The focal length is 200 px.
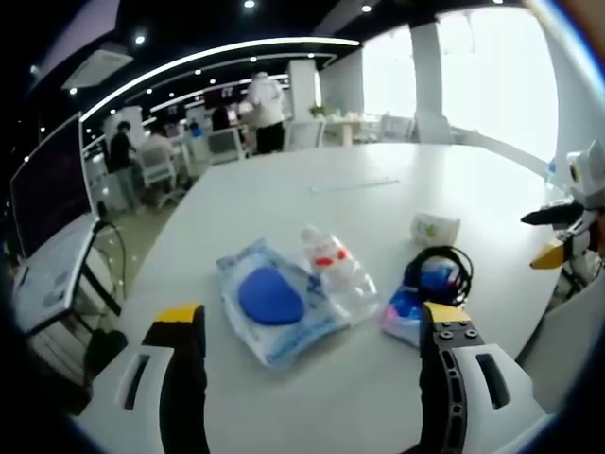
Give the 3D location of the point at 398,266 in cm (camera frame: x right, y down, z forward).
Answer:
(14.0, 7.0, 29.2)

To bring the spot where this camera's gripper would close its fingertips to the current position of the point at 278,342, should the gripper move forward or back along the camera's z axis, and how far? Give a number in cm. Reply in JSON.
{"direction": "forward", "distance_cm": 6.0}

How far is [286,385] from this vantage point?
0.155 metres

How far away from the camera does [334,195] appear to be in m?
0.528

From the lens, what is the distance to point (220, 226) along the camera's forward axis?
1.426 feet

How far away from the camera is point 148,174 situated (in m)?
2.003

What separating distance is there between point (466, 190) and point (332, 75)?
592.4cm

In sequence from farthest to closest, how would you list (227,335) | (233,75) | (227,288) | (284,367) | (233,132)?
(233,75) > (233,132) > (227,288) > (227,335) > (284,367)

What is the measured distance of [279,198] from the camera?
1.770ft

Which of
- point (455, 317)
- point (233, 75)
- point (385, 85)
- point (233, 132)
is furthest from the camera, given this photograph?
point (233, 75)

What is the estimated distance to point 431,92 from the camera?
205.9 cm

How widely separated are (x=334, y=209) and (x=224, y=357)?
0.372 metres

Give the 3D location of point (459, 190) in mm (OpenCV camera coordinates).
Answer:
(493, -103, 522)

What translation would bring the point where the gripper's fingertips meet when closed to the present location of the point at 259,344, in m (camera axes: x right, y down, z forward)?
(-0.052, 0.081, 0.058)

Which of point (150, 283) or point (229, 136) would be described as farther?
point (229, 136)

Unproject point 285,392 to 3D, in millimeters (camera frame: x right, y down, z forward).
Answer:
(-26, 173, 148)

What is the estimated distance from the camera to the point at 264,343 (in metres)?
0.184

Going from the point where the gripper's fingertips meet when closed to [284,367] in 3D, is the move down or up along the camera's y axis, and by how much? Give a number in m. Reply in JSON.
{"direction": "down", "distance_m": 0.107}

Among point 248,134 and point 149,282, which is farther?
point 248,134

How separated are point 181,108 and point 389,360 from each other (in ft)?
11.691

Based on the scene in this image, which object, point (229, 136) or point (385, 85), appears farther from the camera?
point (385, 85)

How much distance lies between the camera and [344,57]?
381.4 cm

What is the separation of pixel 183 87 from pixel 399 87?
18.264 feet

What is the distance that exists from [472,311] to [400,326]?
0.420 ft

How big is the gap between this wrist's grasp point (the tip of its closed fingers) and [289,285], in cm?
14.9

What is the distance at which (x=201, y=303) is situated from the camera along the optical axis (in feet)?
0.821

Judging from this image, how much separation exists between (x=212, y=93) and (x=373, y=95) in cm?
311.9
